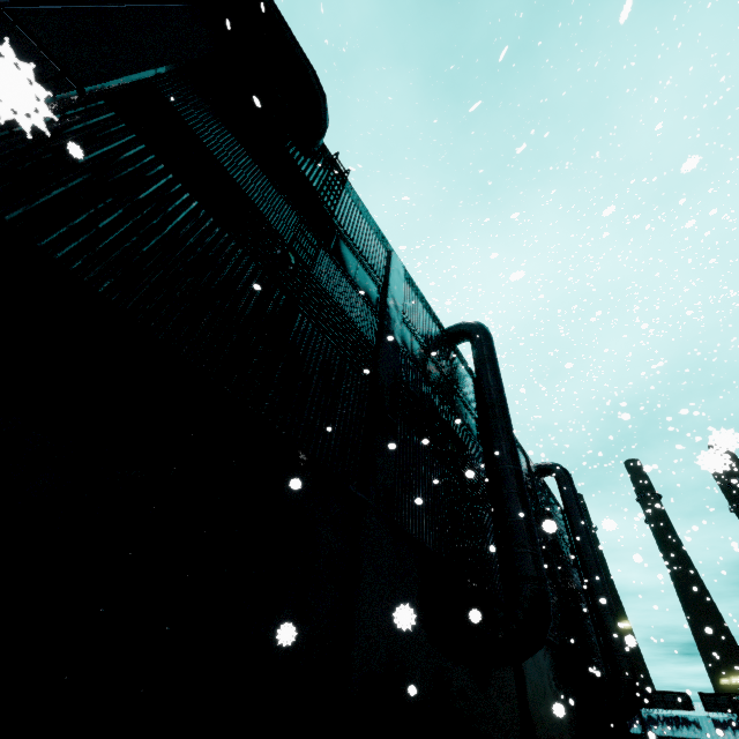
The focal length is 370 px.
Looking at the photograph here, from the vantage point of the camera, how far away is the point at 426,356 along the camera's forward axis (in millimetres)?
14102

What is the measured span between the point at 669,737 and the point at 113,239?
72.1m

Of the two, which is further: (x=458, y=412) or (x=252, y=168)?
(x=458, y=412)

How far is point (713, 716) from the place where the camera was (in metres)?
47.1

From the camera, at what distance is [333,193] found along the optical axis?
35.4 feet

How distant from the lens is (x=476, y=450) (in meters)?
14.8

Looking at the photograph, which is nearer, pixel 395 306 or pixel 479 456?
pixel 395 306

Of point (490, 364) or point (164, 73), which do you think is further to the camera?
point (490, 364)

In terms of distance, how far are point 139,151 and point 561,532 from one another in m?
28.6

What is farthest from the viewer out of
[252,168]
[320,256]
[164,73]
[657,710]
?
[657,710]

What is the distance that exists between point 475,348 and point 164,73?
42.4 ft

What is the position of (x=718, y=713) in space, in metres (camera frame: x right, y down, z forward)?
(46.08, 45.32, 48.75)

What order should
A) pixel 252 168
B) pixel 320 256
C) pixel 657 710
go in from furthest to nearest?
1. pixel 657 710
2. pixel 320 256
3. pixel 252 168

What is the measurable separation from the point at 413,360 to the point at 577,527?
16702 mm

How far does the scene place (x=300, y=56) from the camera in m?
9.19

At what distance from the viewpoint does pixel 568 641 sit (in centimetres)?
1630

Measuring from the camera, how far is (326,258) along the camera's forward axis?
31.5 feet

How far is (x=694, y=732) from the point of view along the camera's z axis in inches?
1746

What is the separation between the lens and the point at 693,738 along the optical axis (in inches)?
1703

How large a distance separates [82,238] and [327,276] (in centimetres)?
549

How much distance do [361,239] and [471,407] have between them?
8.79 metres

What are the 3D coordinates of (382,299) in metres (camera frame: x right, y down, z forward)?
(0.42, -2.22, 11.75)

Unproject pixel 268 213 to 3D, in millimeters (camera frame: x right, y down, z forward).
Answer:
(-2194, -3397, 8023)
